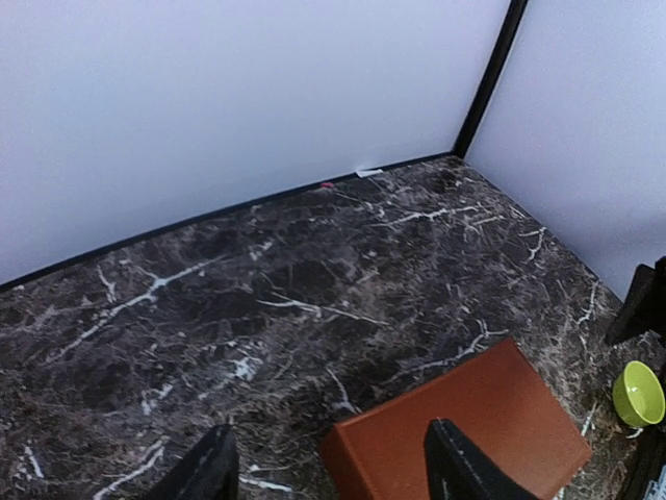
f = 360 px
Prompt: Determine the distance from the spot at pixel <95, 217> to the spot at pixel <219, 463>. I need it in centimetres.
Response: About 47.3 centimetres.

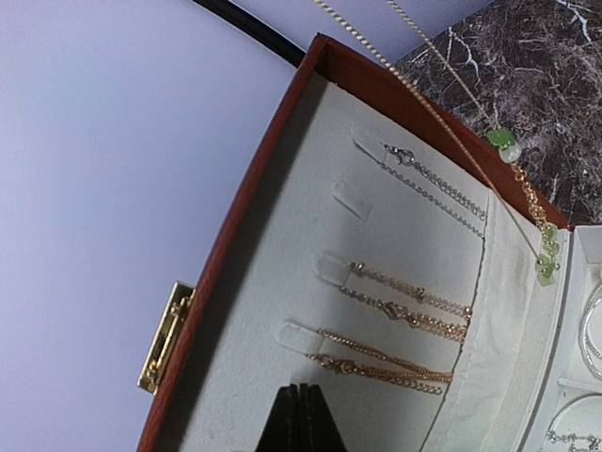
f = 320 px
Prompt: Determine the distance from the spot at pixel <448, 250> to the spot at pixel <141, 54>. I need it in centimetres.
Response: About 56.4 centimetres.

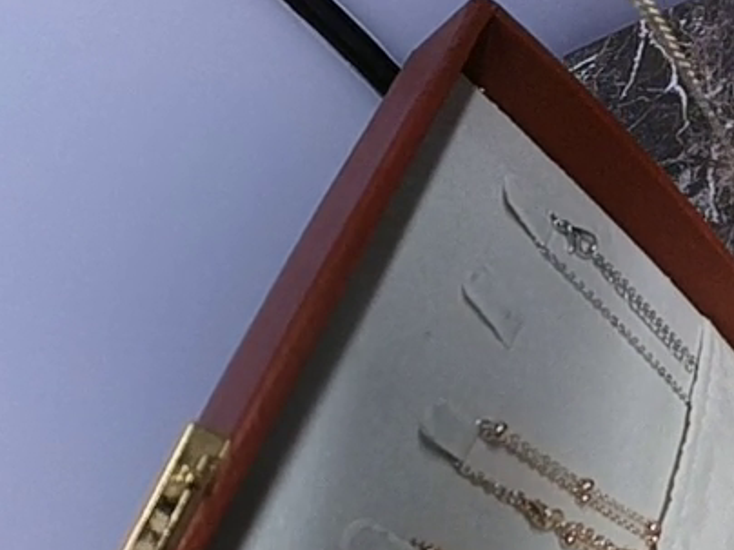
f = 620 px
Prompt: Determine the distance from the spot at pixel <178, 491> to the spot at pixel <580, 351>. I need it in centimetres.
Response: About 8.9 centimetres.

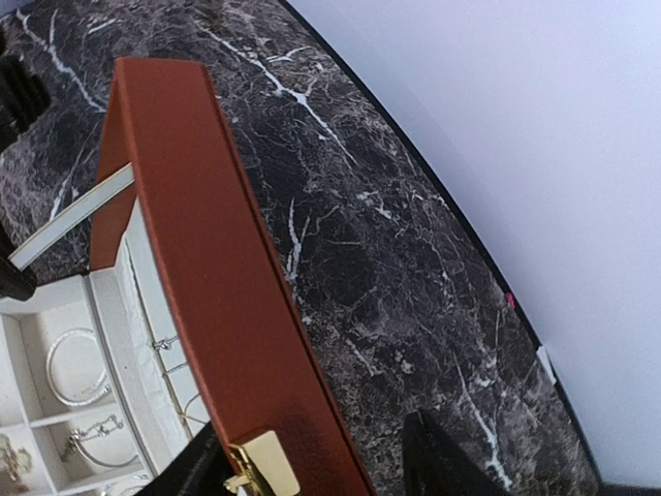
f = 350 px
Prompt: Determine the distance from the spot at pixel <240, 478> to the spot at pixel <378, 336>. I need it in centimetres.
Response: About 27.3 centimetres.

